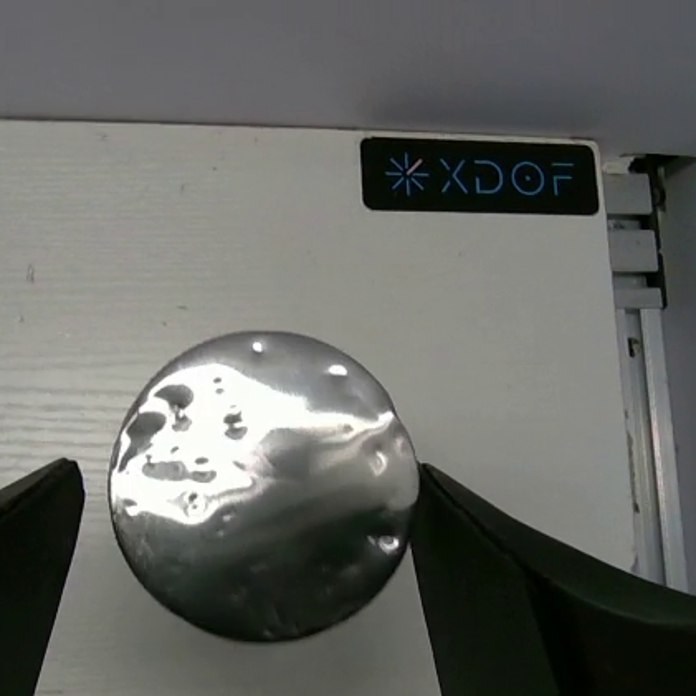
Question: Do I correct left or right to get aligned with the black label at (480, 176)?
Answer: Confirmed: right.

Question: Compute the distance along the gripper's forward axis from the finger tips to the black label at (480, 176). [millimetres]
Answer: Roughly 183 millimetres.

